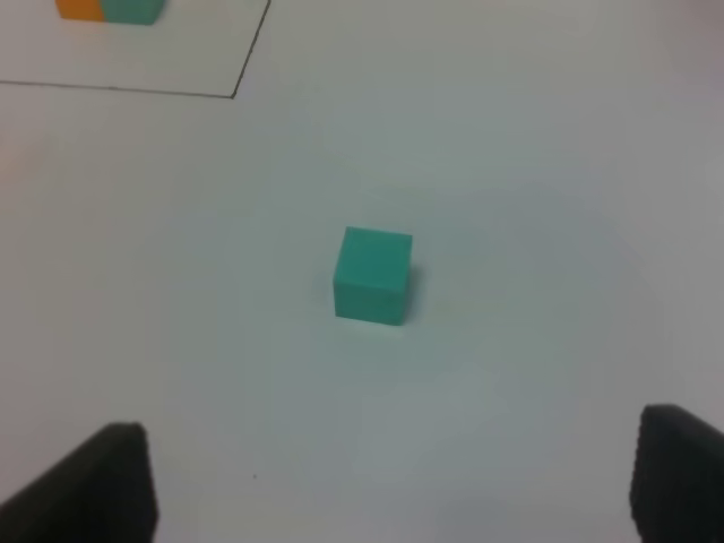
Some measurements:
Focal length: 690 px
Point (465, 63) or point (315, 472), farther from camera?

point (465, 63)

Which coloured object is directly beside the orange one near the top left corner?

A green block

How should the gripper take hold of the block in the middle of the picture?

Grip it gently by two opposite sides

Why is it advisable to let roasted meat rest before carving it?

Resting helps the meat retain its juices when it is cut.

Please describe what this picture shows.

A teal block sits on a pale surface between two dark gripper fingers, with an orange and a green block partly visible near black lines at the top left.

